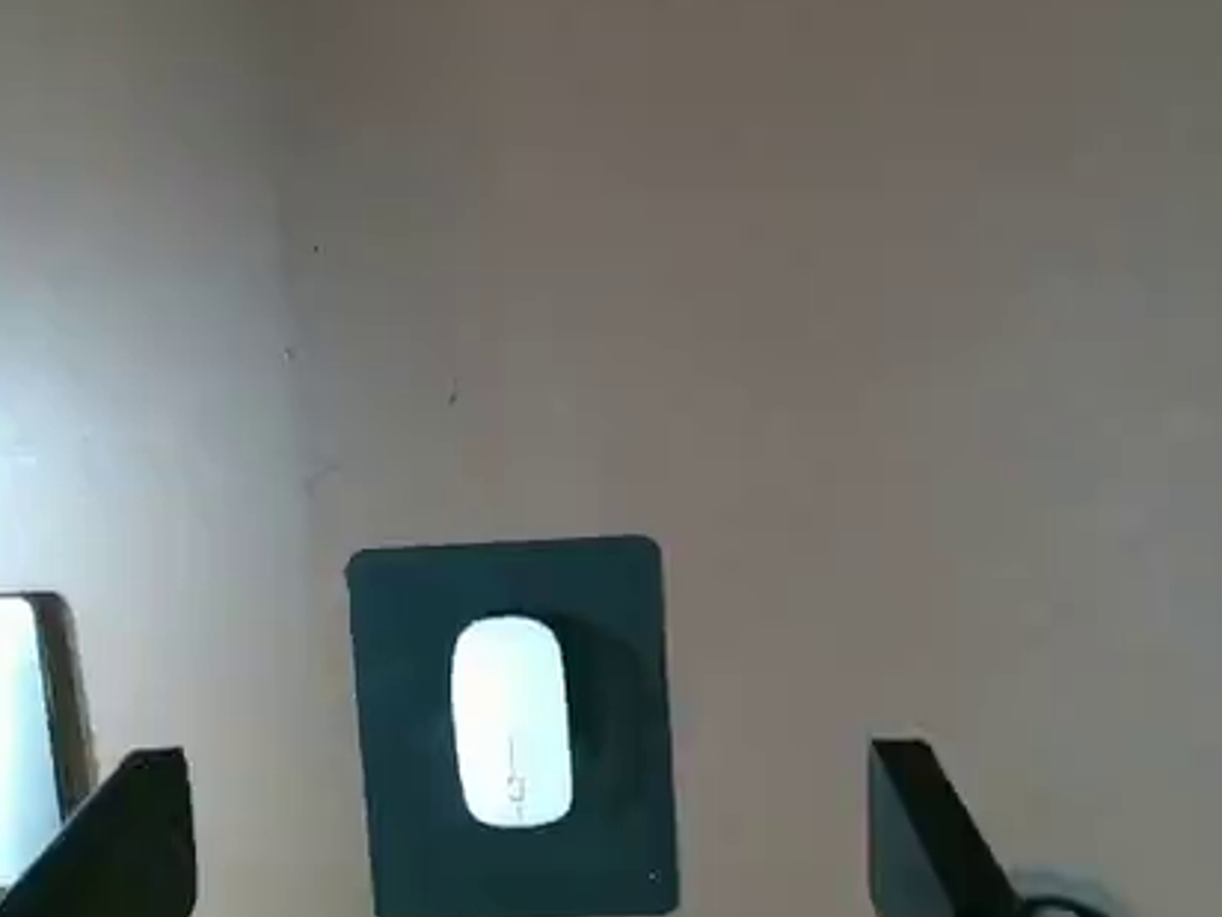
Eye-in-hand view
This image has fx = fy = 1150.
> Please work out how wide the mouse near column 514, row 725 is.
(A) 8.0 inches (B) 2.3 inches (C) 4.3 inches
B
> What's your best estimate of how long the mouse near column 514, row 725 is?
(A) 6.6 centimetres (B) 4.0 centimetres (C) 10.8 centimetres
C
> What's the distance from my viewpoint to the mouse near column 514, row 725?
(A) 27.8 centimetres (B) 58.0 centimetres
B
